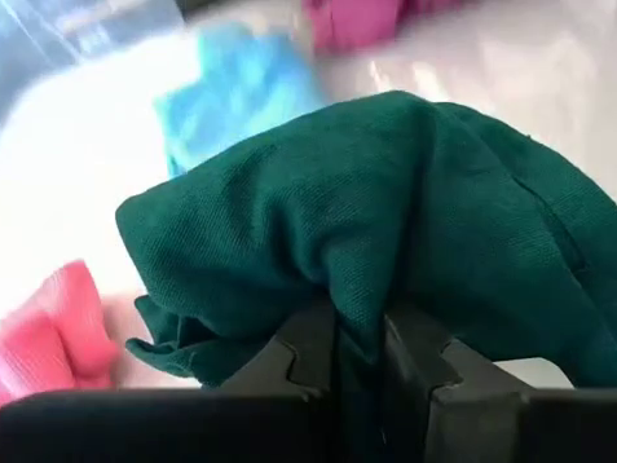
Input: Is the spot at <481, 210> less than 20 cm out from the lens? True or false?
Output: true
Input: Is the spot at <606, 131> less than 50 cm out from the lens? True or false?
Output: true
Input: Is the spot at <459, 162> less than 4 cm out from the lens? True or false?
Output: false
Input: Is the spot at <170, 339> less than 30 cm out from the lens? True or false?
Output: true
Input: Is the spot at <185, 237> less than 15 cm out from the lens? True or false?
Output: true
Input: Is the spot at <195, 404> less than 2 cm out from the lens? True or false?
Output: false
